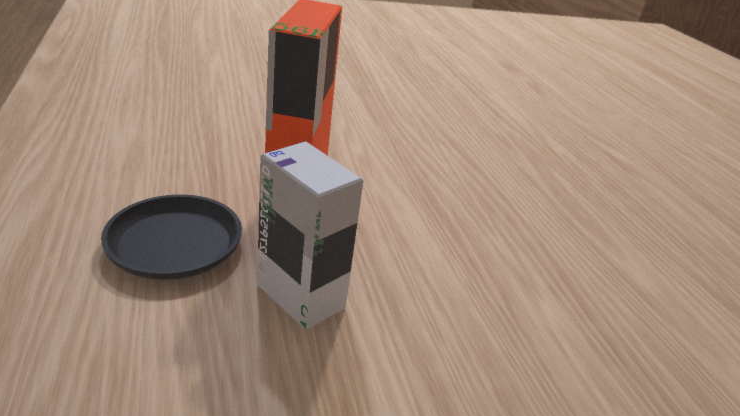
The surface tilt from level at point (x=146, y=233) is 0 degrees.
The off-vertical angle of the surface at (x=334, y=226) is 0 degrees.
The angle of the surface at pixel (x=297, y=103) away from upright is 0 degrees.
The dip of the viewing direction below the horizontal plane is 34 degrees.
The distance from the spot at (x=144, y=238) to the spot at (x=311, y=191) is 4 inches.
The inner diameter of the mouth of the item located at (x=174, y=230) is 2 inches.
